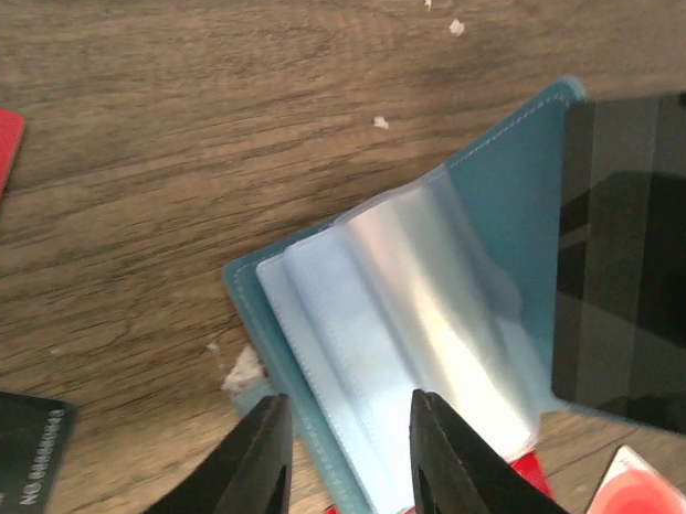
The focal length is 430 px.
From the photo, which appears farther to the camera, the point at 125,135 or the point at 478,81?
the point at 478,81

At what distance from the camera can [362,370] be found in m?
0.141

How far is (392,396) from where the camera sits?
0.141 metres

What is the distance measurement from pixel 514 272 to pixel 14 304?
0.162 m

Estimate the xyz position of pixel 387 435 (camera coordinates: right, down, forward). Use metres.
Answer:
(0.014, 0.058, 0.140)

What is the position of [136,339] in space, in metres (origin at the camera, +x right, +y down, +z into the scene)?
(-0.068, 0.027, 0.143)

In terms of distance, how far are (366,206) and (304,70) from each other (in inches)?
2.68

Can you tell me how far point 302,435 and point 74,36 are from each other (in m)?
0.161

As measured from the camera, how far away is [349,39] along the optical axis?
0.181m

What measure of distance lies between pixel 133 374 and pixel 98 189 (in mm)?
64

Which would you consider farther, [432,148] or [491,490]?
[432,148]

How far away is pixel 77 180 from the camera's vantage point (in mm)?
146

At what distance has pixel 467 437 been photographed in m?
0.070

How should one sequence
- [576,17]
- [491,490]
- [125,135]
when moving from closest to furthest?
[491,490] → [125,135] → [576,17]

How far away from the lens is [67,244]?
14.2 centimetres

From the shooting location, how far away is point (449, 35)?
0.193 m

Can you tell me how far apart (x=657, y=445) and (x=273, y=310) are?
0.179m

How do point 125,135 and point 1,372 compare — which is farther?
point 125,135

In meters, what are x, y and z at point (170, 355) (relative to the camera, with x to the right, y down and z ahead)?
(-0.058, 0.033, 0.144)

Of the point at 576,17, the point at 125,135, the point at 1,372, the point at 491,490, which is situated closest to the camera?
the point at 491,490

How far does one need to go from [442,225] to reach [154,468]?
12.4cm

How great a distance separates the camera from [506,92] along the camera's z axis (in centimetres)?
19.6

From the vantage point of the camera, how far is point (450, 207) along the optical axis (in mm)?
154
